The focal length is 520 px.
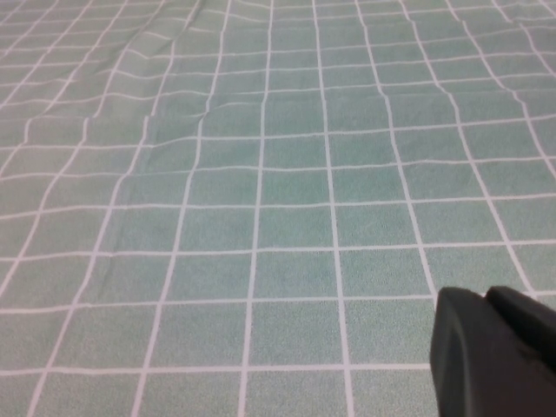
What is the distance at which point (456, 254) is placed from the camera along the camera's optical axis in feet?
0.977

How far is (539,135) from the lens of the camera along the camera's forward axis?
0.370 m

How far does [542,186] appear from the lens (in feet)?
1.092

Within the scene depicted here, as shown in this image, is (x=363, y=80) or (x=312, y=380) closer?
(x=312, y=380)

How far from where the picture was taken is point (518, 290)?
0.903ft

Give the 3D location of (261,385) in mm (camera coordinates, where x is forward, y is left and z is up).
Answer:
(249, 6, -80)

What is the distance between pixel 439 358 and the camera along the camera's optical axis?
104 mm

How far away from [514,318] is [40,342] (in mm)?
254

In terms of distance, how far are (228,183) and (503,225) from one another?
178mm

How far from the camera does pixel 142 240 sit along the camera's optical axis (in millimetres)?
331

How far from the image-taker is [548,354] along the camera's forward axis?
0.081 m

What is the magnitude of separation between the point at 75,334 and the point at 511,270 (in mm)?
236

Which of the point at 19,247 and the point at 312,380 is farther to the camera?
the point at 19,247

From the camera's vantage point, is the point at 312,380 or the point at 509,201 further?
the point at 509,201

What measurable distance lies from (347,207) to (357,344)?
0.102m

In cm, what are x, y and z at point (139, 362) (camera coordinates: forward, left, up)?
(26.5, 6.8, -7.4)

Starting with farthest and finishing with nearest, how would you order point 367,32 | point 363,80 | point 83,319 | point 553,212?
point 367,32, point 363,80, point 553,212, point 83,319

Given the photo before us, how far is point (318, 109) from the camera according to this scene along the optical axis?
1.401 ft

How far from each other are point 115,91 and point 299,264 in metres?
0.282

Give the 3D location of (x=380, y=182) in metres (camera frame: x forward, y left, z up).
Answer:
(0.351, -0.071, 0.022)

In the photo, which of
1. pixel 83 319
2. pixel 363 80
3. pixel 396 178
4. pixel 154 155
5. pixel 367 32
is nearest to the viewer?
pixel 83 319

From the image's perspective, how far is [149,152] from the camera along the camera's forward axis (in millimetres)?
405

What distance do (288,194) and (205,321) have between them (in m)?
0.111
